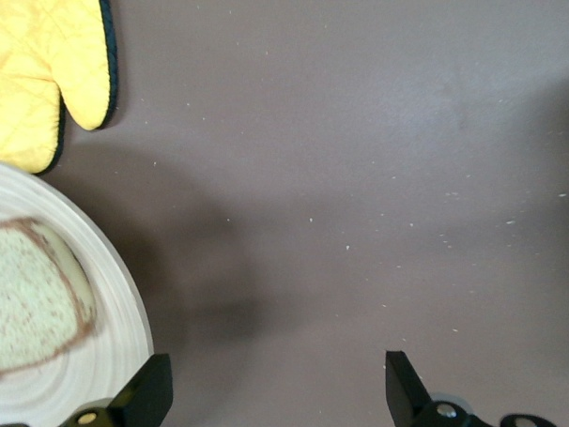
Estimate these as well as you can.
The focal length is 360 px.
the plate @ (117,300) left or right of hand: left
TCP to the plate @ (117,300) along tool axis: 125 millimeters
